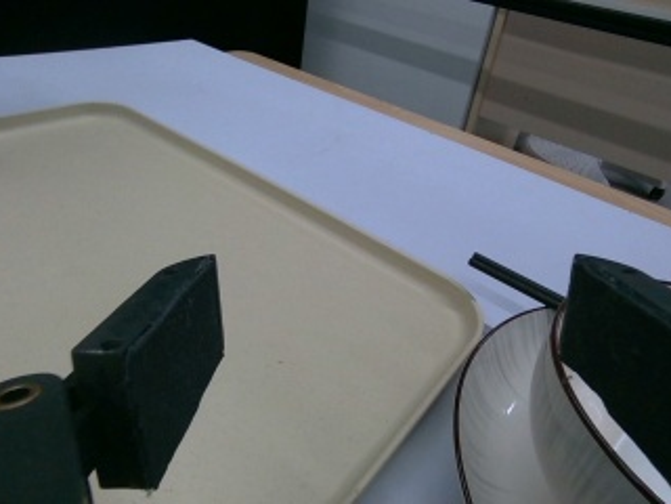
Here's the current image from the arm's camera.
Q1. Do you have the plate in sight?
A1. yes

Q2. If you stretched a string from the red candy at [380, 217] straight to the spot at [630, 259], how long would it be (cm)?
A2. not in the image

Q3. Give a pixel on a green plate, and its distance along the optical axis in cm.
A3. can't see any green plate

